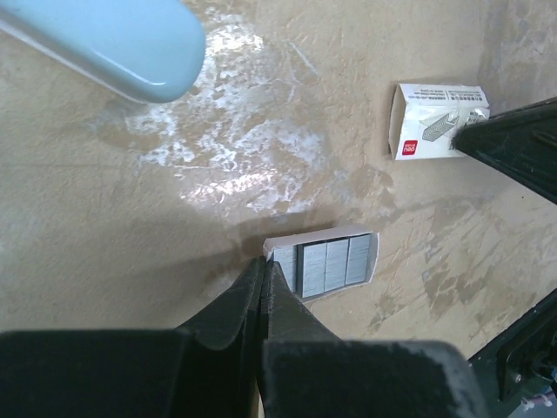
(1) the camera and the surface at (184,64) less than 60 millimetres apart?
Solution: No
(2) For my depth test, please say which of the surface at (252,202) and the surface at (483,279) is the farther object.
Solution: The surface at (483,279)
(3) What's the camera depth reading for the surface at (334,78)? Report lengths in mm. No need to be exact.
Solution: ~164 millimetres
